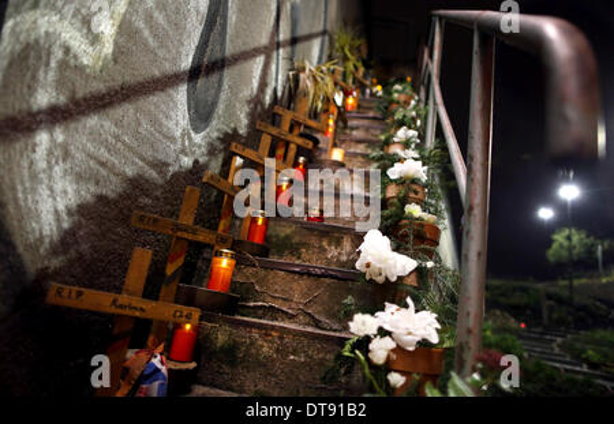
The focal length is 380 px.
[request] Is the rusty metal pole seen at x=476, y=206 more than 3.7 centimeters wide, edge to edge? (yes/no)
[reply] yes
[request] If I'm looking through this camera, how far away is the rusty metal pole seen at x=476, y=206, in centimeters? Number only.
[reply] 92.8
